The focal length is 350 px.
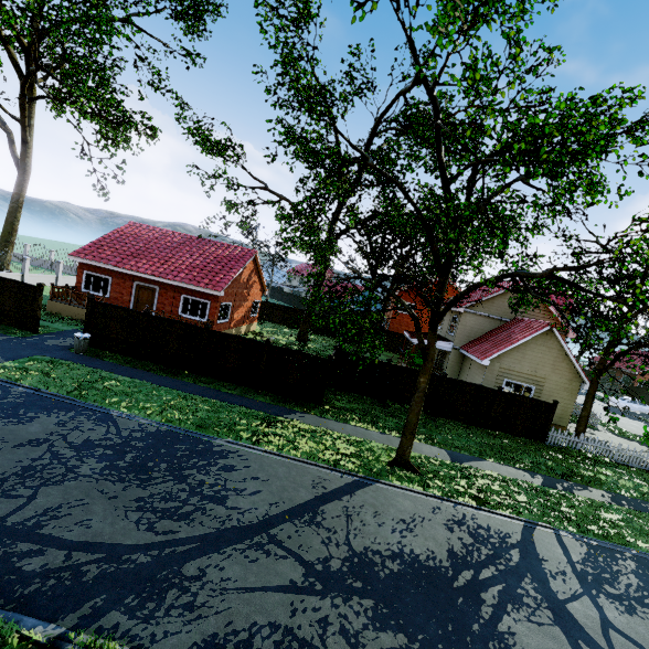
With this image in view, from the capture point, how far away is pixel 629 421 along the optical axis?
32636 millimetres

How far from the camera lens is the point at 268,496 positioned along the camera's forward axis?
962 centimetres

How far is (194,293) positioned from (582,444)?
25.4 meters

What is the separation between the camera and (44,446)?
31.8 feet

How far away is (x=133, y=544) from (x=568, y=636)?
9.26 meters

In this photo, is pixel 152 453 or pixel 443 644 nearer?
pixel 443 644

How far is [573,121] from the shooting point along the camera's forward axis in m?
7.82

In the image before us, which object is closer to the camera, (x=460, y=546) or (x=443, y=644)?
(x=443, y=644)

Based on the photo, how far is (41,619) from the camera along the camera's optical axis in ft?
17.9

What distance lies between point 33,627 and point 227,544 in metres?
3.26

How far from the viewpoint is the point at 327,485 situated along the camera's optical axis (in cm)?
1078

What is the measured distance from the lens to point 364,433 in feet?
49.7

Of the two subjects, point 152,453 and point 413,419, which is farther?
point 413,419

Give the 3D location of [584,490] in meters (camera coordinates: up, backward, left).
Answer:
(-6.97, -14.27, -10.90)

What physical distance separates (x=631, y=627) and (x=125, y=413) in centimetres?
1533

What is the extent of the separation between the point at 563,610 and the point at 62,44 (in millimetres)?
49425

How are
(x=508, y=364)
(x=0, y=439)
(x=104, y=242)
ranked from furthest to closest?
(x=104, y=242)
(x=508, y=364)
(x=0, y=439)

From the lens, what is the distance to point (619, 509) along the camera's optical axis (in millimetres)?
13303

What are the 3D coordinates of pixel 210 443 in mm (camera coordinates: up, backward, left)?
(-3981, -11793, 3795)

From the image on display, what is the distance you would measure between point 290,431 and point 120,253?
19117mm

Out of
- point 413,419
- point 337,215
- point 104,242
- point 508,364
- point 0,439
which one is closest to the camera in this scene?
point 0,439

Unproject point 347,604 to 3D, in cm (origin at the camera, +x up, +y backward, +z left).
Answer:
(-552, -678, -45)

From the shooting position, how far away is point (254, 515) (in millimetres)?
8706
